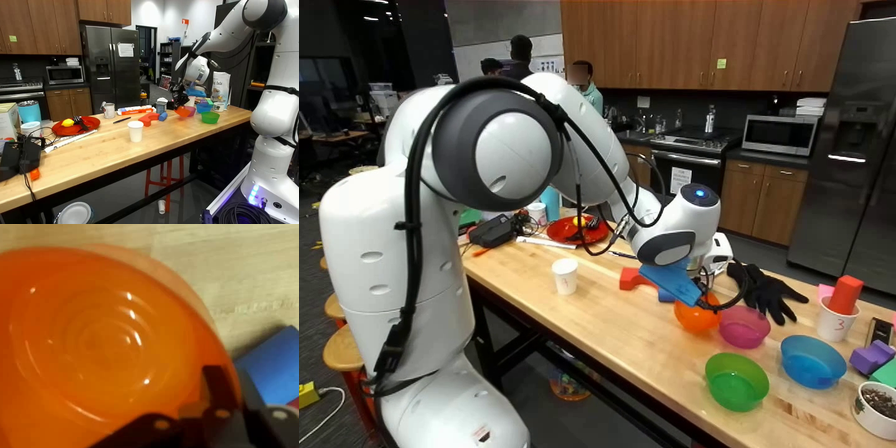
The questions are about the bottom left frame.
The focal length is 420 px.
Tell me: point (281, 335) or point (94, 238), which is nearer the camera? Point (94, 238)
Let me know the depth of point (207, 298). 236mm
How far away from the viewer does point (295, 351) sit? 238mm
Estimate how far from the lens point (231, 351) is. 264mm
